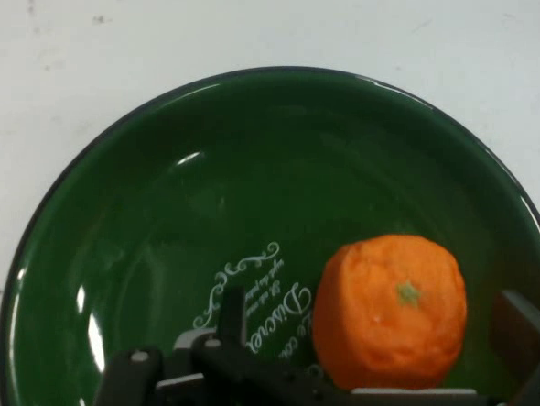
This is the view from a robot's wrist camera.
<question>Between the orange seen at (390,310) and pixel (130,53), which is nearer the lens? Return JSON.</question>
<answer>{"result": "orange seen at (390,310)"}</answer>
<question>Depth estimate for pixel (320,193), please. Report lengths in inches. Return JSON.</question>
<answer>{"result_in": 10.4}</answer>
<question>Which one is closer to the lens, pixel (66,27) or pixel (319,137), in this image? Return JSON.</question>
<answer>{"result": "pixel (319,137)"}</answer>
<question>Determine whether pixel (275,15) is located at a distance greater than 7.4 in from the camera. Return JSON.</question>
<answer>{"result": true}</answer>
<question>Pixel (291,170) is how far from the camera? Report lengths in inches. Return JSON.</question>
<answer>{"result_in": 10.6}</answer>
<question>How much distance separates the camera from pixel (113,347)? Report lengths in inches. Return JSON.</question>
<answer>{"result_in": 9.4}</answer>
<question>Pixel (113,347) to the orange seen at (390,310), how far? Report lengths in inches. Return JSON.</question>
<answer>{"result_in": 4.7}</answer>
